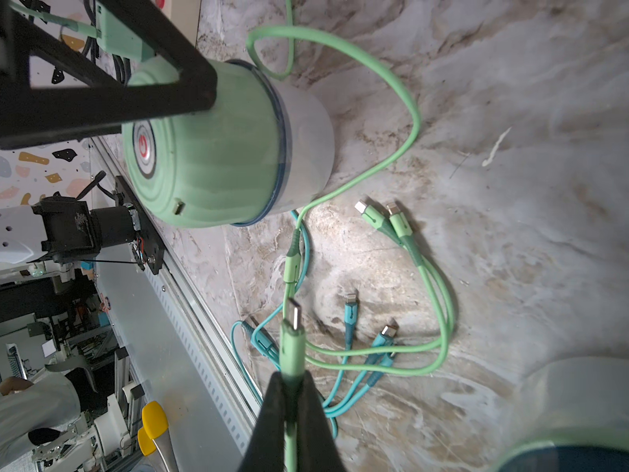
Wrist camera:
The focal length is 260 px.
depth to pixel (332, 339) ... 221 millimeters
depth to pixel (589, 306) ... 127 millimeters
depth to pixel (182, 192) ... 111 millimeters
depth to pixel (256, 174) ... 127 millimeters
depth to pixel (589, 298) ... 126 millimeters
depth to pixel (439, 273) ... 162 millimeters
